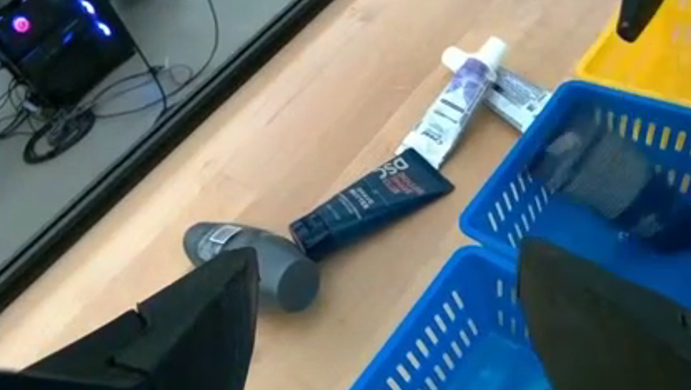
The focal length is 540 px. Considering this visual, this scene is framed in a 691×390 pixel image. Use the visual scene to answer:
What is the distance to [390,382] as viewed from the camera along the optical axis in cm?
24.2

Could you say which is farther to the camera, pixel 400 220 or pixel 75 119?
pixel 75 119

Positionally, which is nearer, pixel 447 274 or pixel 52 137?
pixel 447 274

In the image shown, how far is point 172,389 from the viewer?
6.6 centimetres

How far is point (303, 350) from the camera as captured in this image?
12.27 inches

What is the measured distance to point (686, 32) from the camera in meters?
0.34

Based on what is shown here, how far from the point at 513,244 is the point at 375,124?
155 mm

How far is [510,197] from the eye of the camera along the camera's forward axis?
28.2 centimetres

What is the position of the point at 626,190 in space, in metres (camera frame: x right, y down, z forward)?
(0.140, -0.002, 0.270)

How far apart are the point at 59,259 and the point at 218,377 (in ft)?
1.32

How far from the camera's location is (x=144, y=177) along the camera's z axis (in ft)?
1.49

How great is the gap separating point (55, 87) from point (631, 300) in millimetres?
2674

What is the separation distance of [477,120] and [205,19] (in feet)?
7.77

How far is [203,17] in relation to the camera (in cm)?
250.4

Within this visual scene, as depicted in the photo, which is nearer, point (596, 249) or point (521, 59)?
point (596, 249)

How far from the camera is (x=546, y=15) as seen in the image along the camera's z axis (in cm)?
42.2

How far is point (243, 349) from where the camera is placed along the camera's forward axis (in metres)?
0.10

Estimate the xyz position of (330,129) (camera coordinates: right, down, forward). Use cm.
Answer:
(-1.2, -5.2, 41.9)

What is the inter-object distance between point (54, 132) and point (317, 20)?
2.15 m

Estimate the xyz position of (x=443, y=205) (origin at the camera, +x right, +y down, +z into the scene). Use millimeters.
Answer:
(62, 6, 343)

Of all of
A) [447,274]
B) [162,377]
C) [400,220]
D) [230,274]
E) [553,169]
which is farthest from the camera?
[400,220]

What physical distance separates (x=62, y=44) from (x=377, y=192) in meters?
2.44

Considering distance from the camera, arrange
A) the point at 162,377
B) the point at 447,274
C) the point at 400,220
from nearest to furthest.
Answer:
the point at 162,377
the point at 447,274
the point at 400,220
